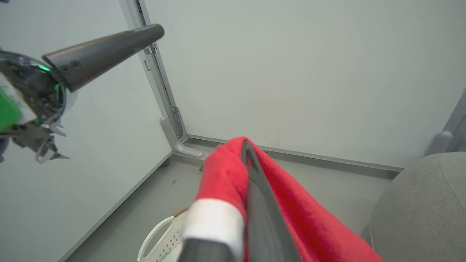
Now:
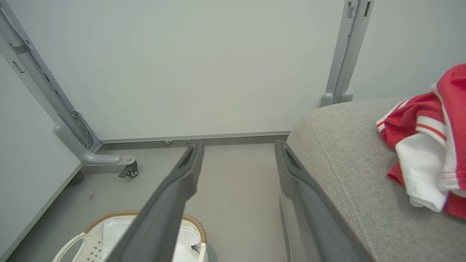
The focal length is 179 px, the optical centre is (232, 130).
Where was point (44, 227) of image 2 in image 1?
[135, 198]
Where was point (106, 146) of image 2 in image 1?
[191, 140]
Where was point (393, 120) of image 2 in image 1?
out of view
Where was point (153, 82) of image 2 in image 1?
[247, 91]
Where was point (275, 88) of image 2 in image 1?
[378, 115]
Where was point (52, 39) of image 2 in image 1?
[173, 46]
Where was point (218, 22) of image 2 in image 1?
[330, 40]
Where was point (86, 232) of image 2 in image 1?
[175, 216]
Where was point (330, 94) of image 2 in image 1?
[449, 134]
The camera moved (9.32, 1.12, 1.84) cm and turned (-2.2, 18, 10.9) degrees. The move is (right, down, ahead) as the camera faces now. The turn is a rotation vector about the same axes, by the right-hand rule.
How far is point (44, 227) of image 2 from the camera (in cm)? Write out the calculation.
In image 1: (135, 198)
Lens distortion: too large to triangulate
Depth ~ 56.3 cm
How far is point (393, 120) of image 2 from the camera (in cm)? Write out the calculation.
In image 1: out of view, so can't triangulate
Depth ~ 22.4 cm
